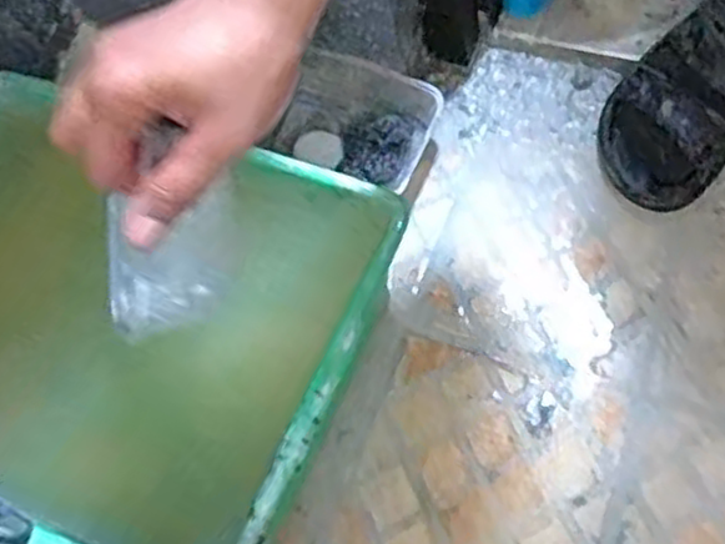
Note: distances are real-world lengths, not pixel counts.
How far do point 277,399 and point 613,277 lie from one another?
292mm

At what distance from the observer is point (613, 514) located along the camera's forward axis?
2.146ft

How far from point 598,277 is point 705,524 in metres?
0.211

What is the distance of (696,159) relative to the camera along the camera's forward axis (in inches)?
27.88

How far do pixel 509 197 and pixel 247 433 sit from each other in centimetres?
29.8

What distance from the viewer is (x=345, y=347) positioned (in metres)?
0.606

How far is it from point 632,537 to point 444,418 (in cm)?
16.6

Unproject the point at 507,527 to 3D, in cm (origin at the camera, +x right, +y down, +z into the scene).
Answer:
(11.1, 18.9, 66.5)

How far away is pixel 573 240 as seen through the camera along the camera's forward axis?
0.748m

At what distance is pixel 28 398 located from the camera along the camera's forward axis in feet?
2.335

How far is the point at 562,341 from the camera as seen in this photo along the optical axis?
2.345 feet

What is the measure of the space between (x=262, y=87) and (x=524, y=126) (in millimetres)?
440

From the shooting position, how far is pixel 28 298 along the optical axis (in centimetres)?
75.0

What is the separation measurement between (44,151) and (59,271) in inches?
4.02

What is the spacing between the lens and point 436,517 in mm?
676

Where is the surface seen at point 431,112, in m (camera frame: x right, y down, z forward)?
(0.064, -0.145, 0.783)

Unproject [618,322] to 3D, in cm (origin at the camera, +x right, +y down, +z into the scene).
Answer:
(21.4, 4.2, 71.2)

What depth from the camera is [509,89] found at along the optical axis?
819 mm

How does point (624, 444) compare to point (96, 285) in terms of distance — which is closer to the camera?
point (624, 444)
